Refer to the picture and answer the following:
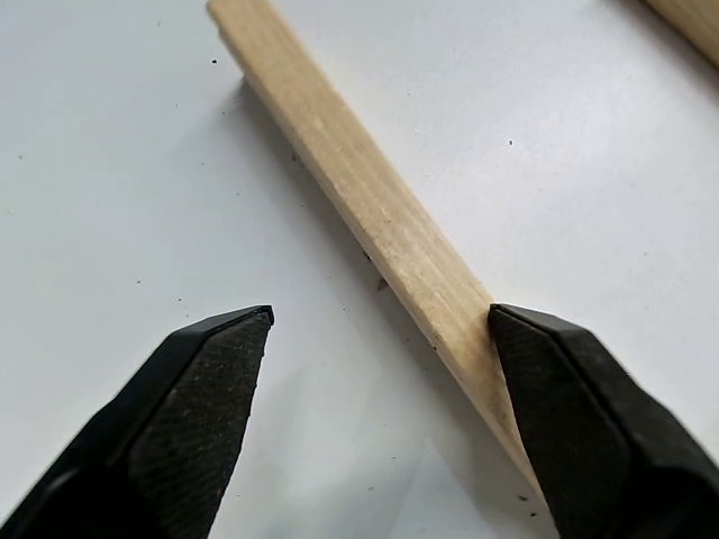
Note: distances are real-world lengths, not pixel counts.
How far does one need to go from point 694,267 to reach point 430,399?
0.324 feet

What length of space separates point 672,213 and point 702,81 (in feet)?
0.19

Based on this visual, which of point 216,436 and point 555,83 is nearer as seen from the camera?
point 216,436

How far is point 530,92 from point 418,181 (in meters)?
0.05

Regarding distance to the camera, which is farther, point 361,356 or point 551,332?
point 361,356

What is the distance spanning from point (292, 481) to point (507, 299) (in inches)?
3.79

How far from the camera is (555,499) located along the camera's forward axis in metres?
0.07

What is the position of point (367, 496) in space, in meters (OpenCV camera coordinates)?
(-0.001, 0.068, 0.113)

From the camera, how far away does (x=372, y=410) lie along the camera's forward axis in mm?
118

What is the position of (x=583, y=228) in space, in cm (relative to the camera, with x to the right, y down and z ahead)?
(7.4, -2.2, 11.9)

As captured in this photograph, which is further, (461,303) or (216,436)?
(461,303)

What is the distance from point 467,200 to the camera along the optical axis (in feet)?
0.41

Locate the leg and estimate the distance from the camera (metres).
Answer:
[370,213], 0.108 metres

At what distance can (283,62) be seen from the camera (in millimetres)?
121

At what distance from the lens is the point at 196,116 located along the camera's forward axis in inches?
5.75

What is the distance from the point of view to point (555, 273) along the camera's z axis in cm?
11.8

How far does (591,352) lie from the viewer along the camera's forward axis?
6.4 cm

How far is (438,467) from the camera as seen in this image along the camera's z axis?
113 millimetres
